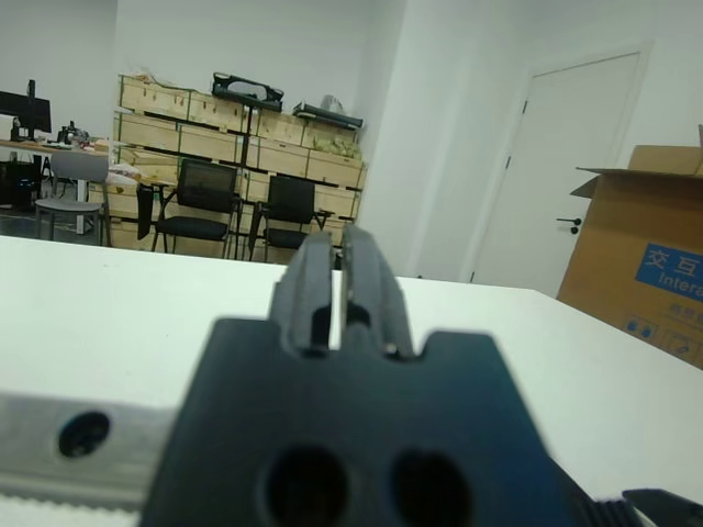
Depth estimate for the point at (x=491, y=125), please. Answer in meters. -> 3.17 metres
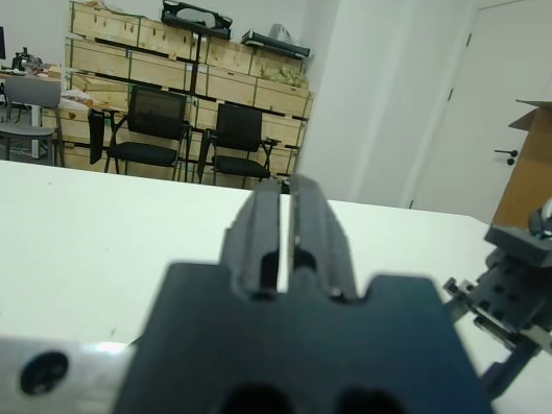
Depth estimate for the point at (x=456, y=176), please. Answer in meters. -> 2.91 metres
